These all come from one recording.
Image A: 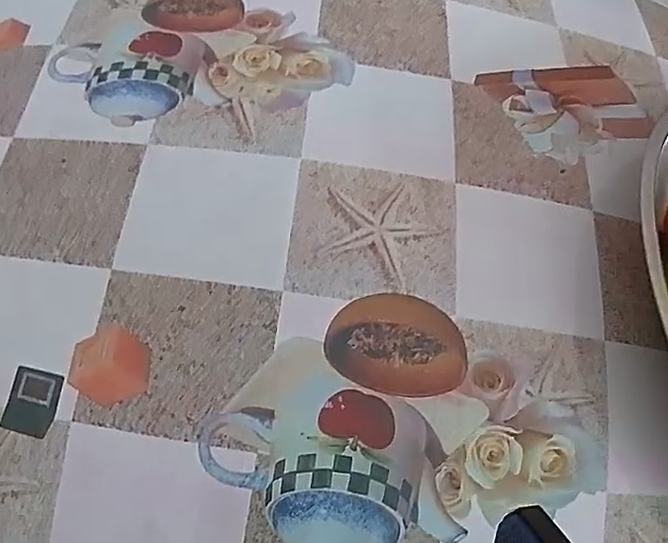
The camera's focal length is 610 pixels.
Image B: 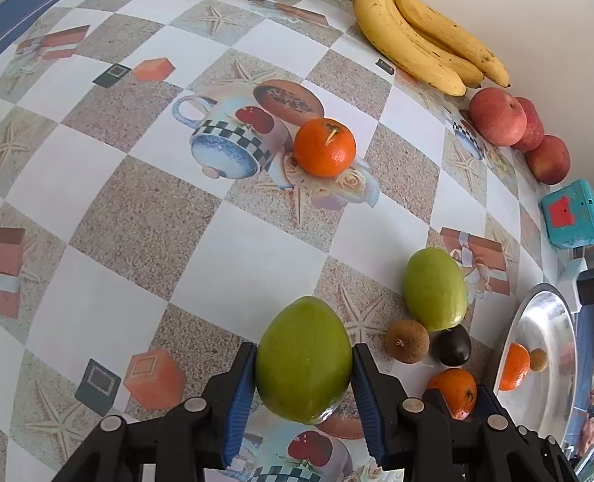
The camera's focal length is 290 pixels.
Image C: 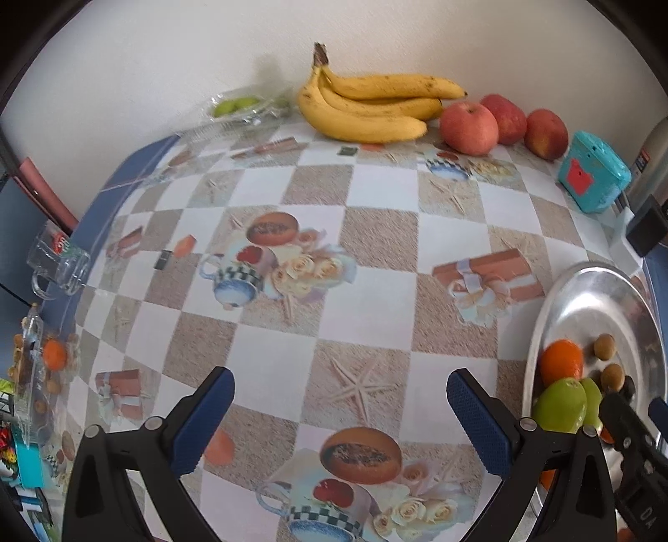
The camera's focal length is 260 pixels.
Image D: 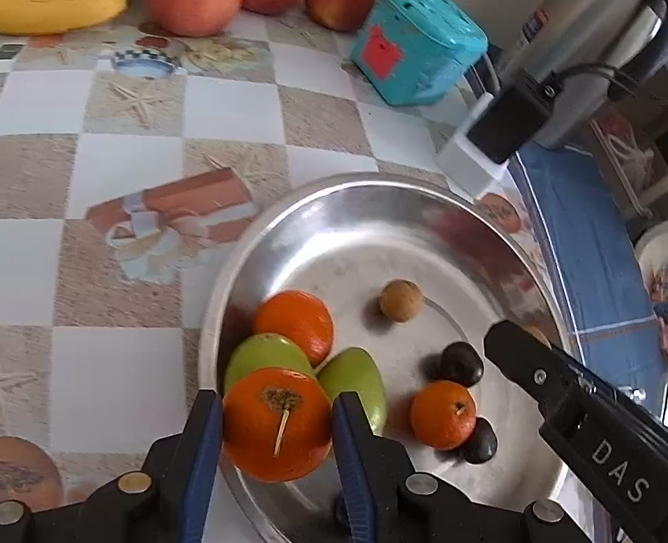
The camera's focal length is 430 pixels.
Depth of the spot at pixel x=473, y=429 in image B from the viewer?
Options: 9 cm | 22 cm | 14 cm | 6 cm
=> 6 cm
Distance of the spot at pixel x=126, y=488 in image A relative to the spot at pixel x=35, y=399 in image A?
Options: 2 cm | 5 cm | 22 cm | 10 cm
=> 5 cm
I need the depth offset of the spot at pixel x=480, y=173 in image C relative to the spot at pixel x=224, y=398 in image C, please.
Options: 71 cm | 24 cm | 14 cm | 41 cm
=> 14 cm
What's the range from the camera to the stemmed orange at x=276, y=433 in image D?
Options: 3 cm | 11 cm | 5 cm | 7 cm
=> 11 cm
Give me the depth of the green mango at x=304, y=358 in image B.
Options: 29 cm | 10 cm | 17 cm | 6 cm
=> 10 cm
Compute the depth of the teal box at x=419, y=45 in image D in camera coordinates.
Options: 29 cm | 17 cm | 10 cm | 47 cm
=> 29 cm
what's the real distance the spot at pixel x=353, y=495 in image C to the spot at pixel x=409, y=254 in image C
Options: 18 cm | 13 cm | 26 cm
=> 18 cm
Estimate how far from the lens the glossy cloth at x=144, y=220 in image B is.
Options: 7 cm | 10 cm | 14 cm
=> 14 cm
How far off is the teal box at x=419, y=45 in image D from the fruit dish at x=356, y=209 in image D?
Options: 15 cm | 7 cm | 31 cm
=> 15 cm
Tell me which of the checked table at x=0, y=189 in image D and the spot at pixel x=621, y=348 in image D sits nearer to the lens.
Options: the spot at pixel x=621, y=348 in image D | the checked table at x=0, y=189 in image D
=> the checked table at x=0, y=189 in image D
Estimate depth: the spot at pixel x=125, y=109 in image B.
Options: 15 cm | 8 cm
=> 15 cm
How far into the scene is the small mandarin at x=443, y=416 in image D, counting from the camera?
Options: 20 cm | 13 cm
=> 20 cm
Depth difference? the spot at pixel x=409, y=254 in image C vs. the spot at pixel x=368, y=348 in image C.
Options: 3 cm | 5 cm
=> 3 cm
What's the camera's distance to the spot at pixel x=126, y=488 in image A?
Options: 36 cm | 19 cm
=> 19 cm
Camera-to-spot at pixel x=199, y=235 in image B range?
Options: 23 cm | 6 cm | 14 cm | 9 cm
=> 14 cm
